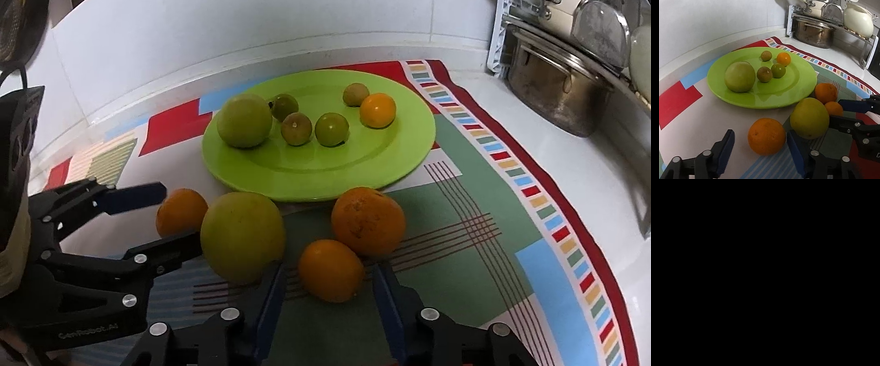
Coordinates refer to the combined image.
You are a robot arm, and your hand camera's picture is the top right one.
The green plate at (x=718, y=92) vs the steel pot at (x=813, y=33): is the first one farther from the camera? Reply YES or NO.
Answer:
NO
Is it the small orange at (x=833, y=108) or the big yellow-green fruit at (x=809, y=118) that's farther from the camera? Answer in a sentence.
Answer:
Out of the small orange at (x=833, y=108) and the big yellow-green fruit at (x=809, y=118), the one further from the camera is the small orange.
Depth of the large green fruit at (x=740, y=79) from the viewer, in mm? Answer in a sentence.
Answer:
The camera is separated from the large green fruit at (x=740, y=79) by 156 mm.
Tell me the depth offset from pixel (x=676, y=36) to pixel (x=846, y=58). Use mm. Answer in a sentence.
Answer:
The distance from the camera to pixel (x=846, y=58) exceeds that to pixel (x=676, y=36) by 243 mm.
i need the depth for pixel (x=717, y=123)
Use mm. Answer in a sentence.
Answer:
Along the camera's viewing axis, pixel (x=717, y=123) is 139 mm out.
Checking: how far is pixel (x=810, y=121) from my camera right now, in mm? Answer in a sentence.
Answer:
The camera is separated from pixel (x=810, y=121) by 106 mm.
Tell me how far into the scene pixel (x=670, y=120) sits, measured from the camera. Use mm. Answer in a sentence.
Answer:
The depth of pixel (x=670, y=120) is 128 mm.
